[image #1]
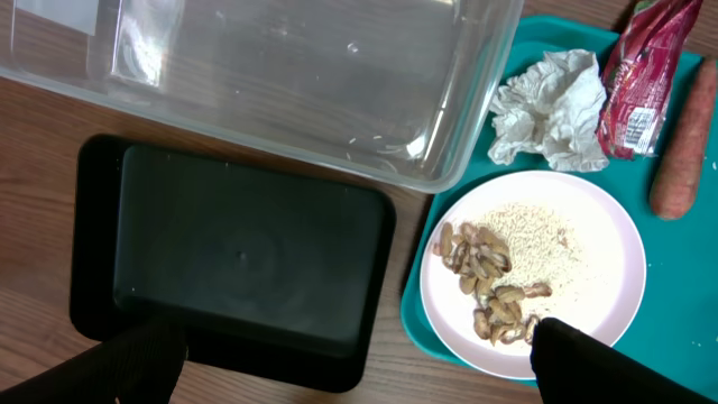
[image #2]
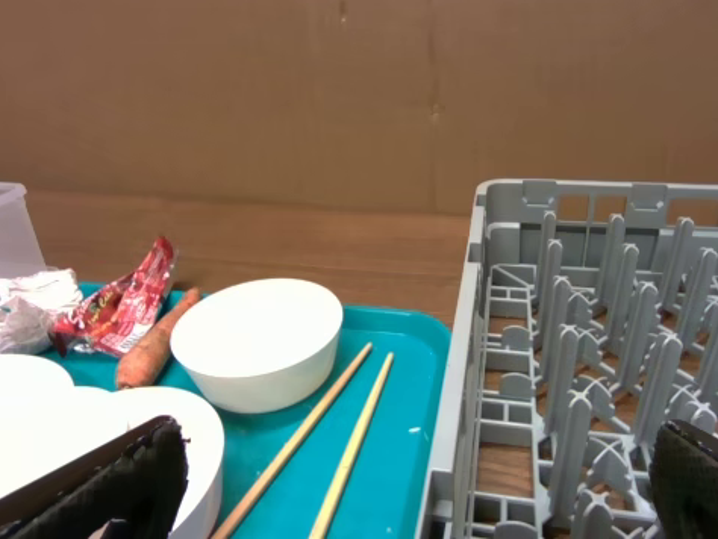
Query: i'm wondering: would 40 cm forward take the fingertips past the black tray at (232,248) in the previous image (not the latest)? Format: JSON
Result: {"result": true}
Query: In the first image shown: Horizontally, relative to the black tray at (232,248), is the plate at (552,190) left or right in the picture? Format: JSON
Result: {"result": "right"}
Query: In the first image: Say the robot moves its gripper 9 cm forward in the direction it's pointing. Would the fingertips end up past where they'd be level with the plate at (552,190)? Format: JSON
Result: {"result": false}
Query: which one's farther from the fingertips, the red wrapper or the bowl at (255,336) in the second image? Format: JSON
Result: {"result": "red wrapper"}
